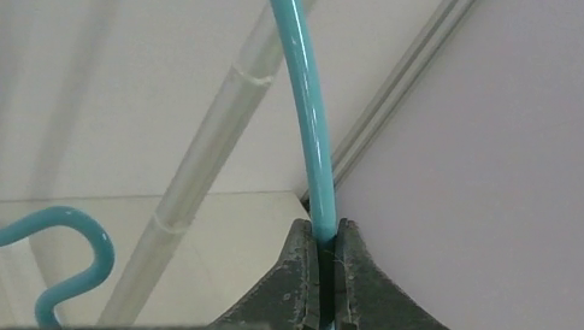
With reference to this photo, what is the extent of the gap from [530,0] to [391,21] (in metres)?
0.173

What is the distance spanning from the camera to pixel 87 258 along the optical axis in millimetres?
586

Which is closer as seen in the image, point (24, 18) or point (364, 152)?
point (24, 18)

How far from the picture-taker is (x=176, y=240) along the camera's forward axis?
336mm

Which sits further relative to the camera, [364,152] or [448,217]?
[364,152]

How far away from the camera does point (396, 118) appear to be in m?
0.774

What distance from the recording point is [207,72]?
23.47 inches

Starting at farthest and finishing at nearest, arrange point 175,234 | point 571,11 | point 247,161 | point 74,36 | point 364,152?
point 364,152 → point 247,161 → point 571,11 → point 74,36 → point 175,234

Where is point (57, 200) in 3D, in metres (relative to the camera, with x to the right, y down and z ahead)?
(-0.273, 0.042, 0.628)

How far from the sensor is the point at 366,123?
79.5 centimetres

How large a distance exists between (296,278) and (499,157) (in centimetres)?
61.7

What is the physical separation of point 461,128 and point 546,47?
0.147m

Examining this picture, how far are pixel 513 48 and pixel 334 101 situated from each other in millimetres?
250

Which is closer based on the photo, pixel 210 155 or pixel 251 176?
pixel 210 155

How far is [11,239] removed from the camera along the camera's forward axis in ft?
1.722

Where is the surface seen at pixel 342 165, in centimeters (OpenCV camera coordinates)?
(8.3, 0.1, 83.7)

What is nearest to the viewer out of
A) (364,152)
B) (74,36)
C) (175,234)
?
(175,234)

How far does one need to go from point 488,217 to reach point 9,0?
57.3 cm

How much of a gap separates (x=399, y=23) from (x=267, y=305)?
65.0 centimetres

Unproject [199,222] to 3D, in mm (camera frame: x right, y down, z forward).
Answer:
(-123, 77, 710)

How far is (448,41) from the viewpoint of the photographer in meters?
0.709

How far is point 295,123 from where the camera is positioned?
74.0 cm

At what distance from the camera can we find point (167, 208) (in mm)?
318
